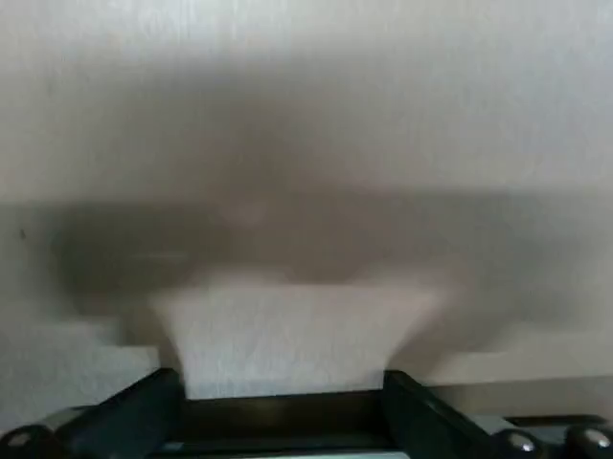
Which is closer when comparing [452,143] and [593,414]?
[452,143]

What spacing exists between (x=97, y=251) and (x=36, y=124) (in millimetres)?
41

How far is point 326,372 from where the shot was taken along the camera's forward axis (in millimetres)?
130

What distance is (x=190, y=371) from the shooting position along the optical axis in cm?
13.1

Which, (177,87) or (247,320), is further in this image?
(247,320)

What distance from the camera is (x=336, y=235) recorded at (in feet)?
0.382

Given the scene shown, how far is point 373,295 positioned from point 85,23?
11.6 centimetres

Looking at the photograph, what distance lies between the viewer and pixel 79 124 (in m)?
0.109

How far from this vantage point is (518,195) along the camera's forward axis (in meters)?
0.111

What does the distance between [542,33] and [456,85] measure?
0.082 feet

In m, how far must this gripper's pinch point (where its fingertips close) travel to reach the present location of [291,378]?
0.025

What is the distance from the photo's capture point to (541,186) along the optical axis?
110 mm

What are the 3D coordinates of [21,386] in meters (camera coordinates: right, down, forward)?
(-0.105, 0.056, 0.135)

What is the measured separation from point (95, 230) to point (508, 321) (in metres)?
0.139

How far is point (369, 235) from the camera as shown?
11.6cm

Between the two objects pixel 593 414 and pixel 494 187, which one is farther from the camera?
pixel 593 414

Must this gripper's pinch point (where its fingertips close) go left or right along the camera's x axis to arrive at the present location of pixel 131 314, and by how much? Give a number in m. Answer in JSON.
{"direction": "left", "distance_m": 0.052}

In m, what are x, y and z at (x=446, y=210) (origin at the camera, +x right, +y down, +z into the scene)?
(0.042, -0.007, 0.113)

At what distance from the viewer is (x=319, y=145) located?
0.109 meters

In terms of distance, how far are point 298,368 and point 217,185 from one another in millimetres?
69

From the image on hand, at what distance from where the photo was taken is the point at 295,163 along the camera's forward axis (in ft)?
0.362

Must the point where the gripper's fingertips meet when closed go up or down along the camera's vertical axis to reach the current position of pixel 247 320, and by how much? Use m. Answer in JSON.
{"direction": "up", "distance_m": 0.021}

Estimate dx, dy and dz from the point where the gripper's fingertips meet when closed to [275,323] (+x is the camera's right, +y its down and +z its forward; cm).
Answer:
(-0.3, -2.0, -3.0)

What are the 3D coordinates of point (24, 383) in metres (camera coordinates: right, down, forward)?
(-0.104, 0.055, 0.135)

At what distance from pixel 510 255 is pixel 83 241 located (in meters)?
0.137
